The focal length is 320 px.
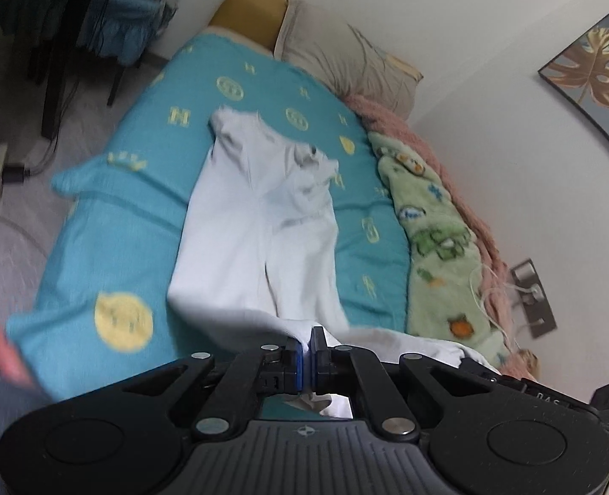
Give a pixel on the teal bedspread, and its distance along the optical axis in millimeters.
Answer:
[108, 234], 345 millimeters

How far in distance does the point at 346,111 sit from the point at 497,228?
705 mm

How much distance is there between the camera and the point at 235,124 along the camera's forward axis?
56.4cm

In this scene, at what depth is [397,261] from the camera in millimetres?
772

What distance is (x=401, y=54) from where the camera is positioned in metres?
1.217

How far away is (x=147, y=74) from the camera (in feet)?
3.660

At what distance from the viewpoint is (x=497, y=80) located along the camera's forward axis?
1.141 meters

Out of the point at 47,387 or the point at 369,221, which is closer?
the point at 47,387

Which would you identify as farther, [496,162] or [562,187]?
[496,162]

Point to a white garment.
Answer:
[257,234]

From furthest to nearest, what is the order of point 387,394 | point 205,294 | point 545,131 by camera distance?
point 545,131, point 205,294, point 387,394

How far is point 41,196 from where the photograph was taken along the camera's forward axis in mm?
625

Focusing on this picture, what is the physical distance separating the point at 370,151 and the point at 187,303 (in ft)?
2.921

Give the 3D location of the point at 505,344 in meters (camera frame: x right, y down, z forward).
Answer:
(0.438, 0.209, 0.565)

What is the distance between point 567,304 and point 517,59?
3.754 feet

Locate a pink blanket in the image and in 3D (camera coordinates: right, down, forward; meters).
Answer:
(406, 132), at (0.361, -0.412, 1.036)

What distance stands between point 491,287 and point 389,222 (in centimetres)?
33.6

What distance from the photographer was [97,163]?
15.32 inches

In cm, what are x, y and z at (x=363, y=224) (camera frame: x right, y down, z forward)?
(14.4, -5.7, 76.4)

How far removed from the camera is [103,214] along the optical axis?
0.356m
